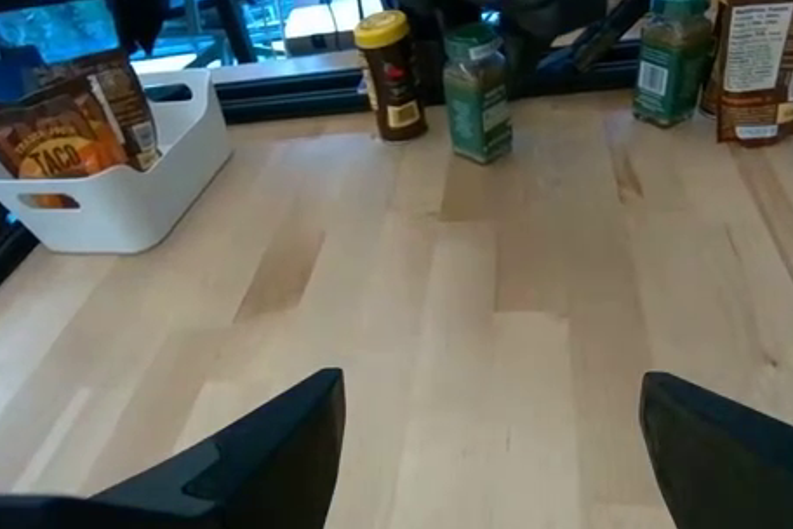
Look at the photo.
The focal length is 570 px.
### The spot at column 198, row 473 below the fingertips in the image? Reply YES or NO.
YES

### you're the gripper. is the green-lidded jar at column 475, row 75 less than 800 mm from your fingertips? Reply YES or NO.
YES

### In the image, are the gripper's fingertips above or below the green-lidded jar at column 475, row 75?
below

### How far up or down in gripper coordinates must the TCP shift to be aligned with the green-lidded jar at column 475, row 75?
69 mm up

